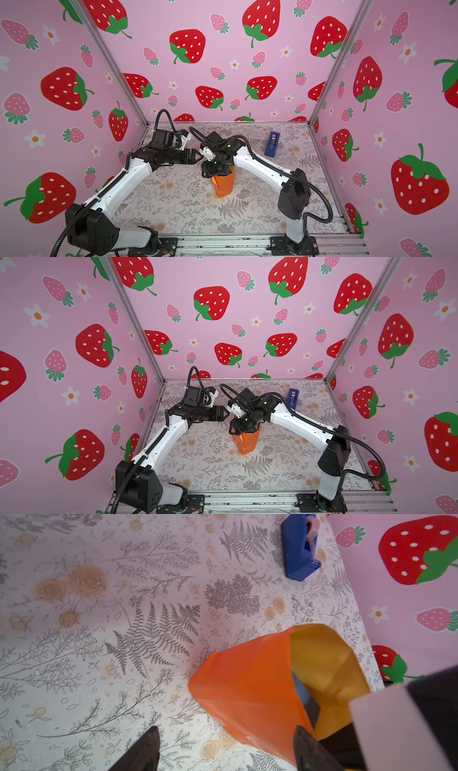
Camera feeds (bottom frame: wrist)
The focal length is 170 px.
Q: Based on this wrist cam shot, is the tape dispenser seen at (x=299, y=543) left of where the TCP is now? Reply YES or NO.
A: NO
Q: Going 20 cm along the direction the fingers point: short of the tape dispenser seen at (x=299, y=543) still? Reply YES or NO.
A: YES
